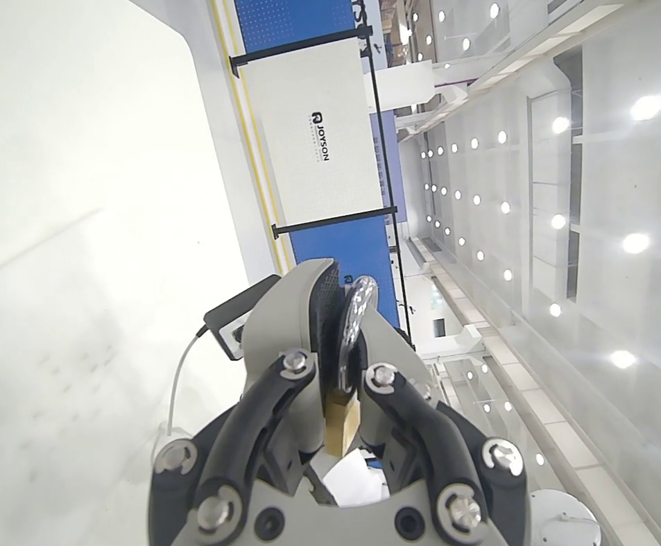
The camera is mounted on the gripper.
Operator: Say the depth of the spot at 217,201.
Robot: 596 mm
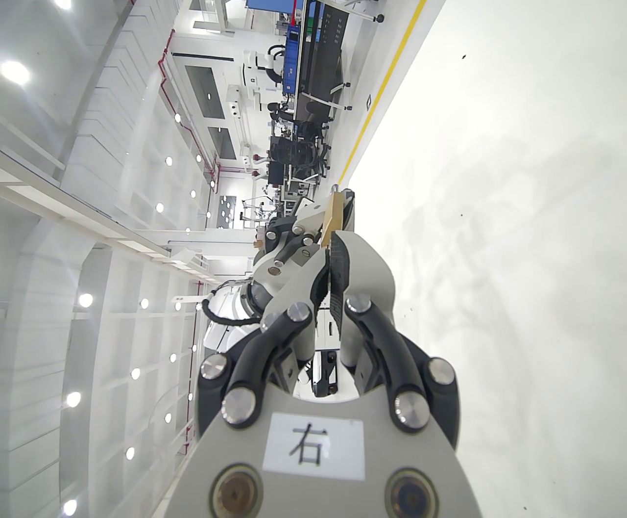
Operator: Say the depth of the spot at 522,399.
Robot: 177 mm
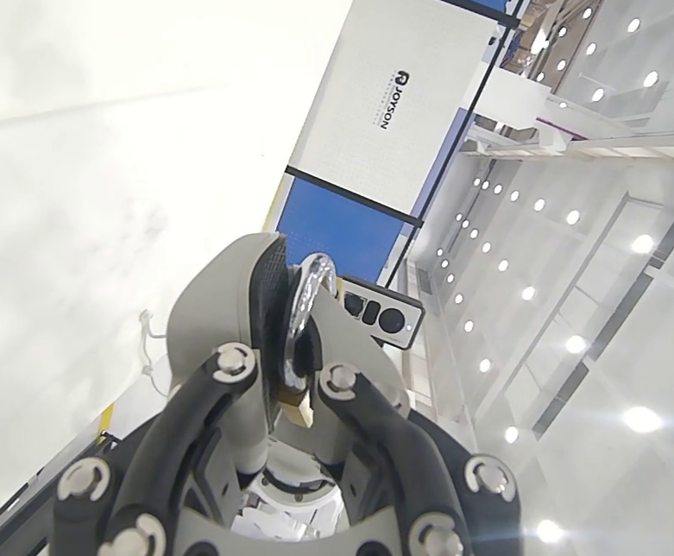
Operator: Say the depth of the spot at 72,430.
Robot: 365 mm
